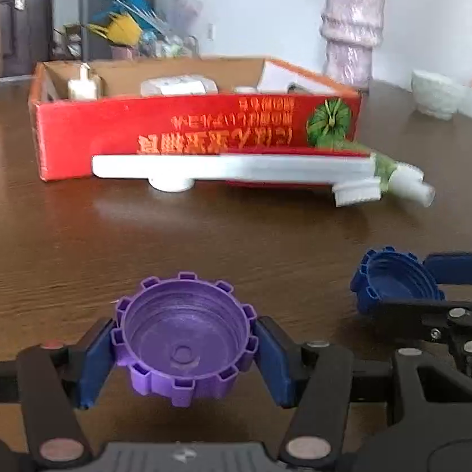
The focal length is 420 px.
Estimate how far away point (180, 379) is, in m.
0.125
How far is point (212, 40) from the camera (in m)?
2.004
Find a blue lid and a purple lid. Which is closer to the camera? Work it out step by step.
Blue lid: pixel (388, 272), depth ~ 21.3 cm
Purple lid: pixel (184, 338), depth ~ 15.2 cm
Comparison: 15.2 < 21.3
Closer to the camera: purple lid
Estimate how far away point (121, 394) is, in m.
0.174
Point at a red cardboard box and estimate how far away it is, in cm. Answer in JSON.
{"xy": [74, 131], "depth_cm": 33.8}
